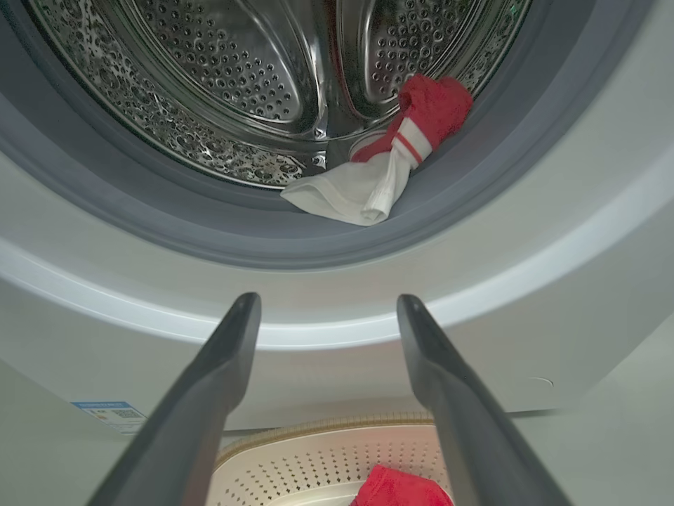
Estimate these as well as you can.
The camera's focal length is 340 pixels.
From the viewpoint of this photo, the spot at pixel (184, 329) is 10 inches away.
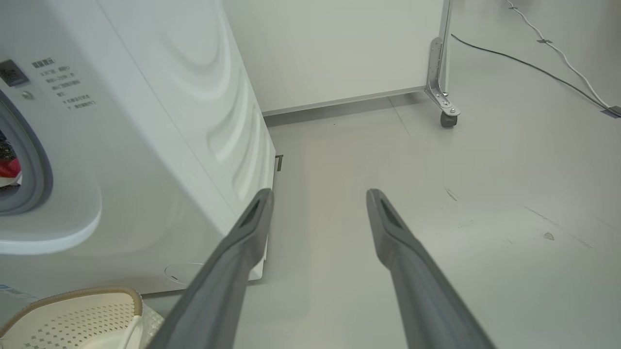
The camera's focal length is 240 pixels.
From the viewpoint of this photo, the spot at pixel (184, 313) is 2 inches away.
